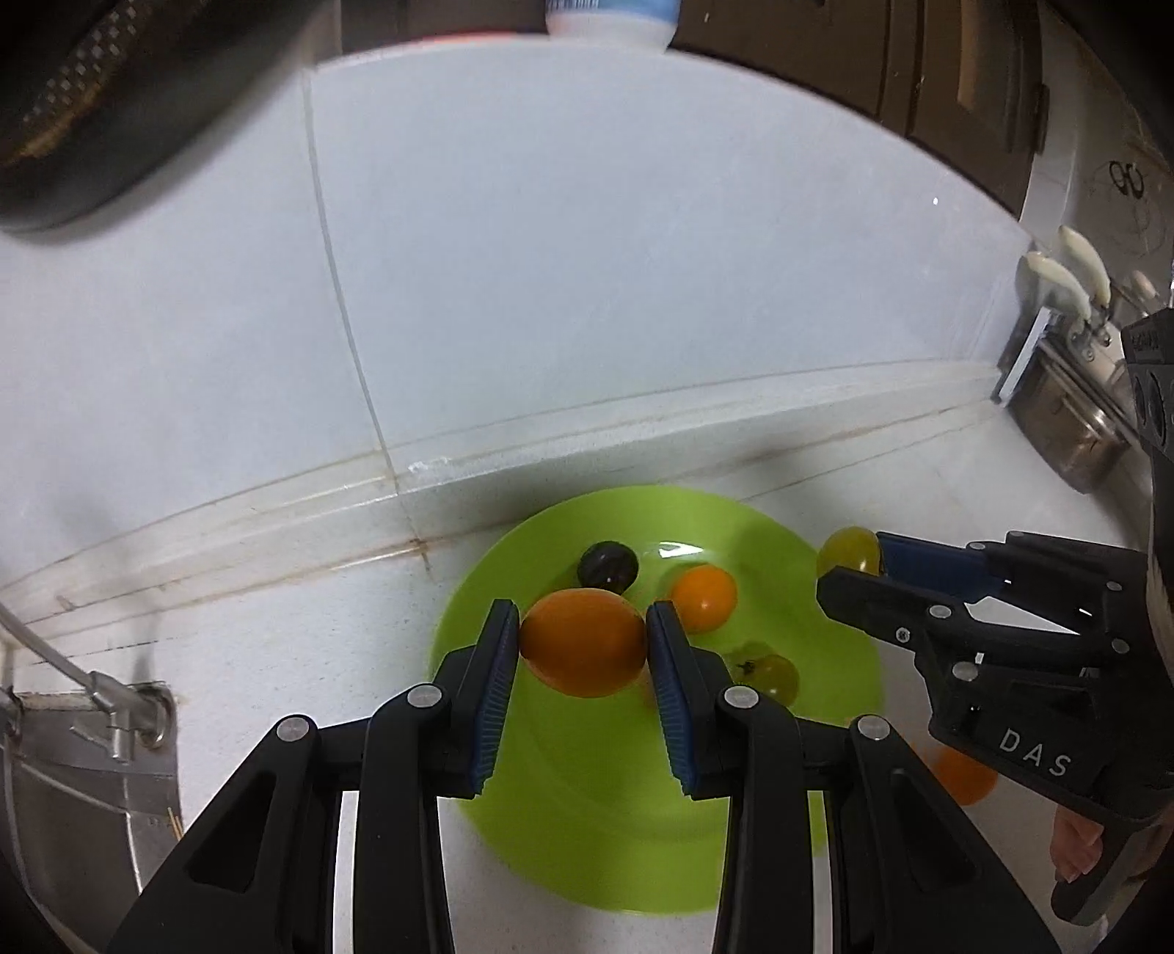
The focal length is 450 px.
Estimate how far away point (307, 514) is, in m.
0.21
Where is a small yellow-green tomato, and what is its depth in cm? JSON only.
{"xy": [771, 676], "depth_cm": 17.5}
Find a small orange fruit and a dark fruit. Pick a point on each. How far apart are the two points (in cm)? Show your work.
Small orange fruit: pixel (704, 599), depth ≈ 19.8 cm
Dark fruit: pixel (608, 565), depth ≈ 21.1 cm
Offset in the image plane ≈ 4.6 cm
Depth offset = 21.1 - 19.8 = 1.3 cm
Total distance = √(offset in the image plane² + depth offset²) = √(4.6² + 1.3²) = 4.8 cm
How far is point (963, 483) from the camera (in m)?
0.30
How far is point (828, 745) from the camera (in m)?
0.06
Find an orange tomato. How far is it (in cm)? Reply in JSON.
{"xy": [582, 643], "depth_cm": 10.6}
